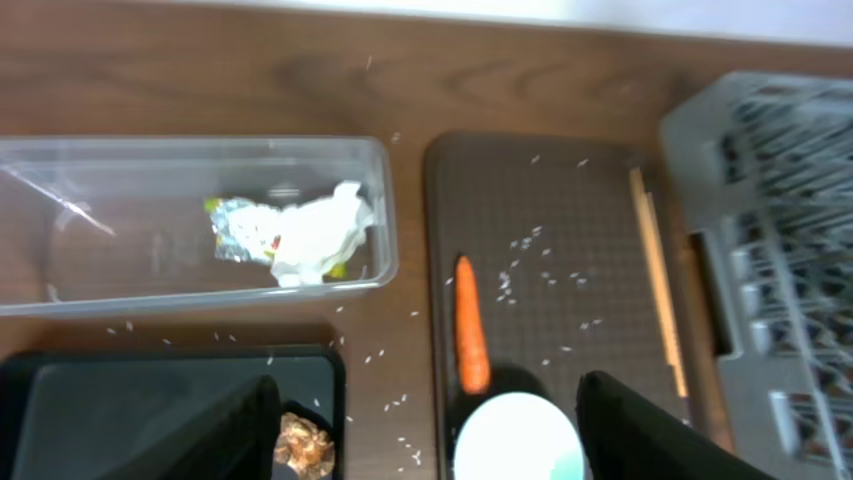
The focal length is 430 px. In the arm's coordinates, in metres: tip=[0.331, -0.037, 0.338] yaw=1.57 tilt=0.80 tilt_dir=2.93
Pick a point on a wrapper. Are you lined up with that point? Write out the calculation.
Wrapper: at (241, 227)
Spot straight below the gripper: (349, 385)
Gap right in the picture ≈ -0.111 m
Gap up in the picture ≈ 0.139 m
Picture right, in the arm's axes = (cos(yaw), sin(yaw)) = (cos(1.57), sin(1.57)) = (0.001, 1.000)
Picture up, in the arm's axes = (-sin(yaw), cos(yaw)) = (-1.000, 0.001)
Move = gap right × picture right + gap up × picture up = -0.111 × (0.001, 1.000) + 0.139 × (-1.000, 0.001) = (-0.139, -0.111) m
Goal = tip + move = (0.331, -0.037) + (-0.139, -0.111) = (0.192, -0.148) m
Distance to move = √((-0.139)² + (-0.111)²) = 0.178 m
Lined up (within 0.02 m)? 0.178 ≥ 0.02, so no
